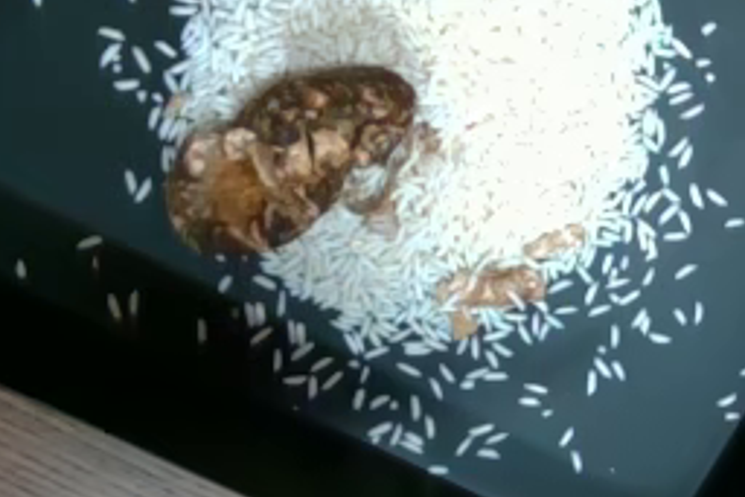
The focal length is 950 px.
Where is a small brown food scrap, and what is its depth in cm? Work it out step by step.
Location: (260, 172)
Edge pixels: (176, 228), (405, 85)
Apparent size = sqrt((405 - 176)**2 + (228 - 85)**2) = 270 px
True size ~ 6.6 cm
Distance from the camera = focal length * true size / apparent size = 950 * 6.6 / 270 = 23.2 cm
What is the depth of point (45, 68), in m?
0.233
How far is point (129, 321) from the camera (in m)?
0.251
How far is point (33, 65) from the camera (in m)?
0.233
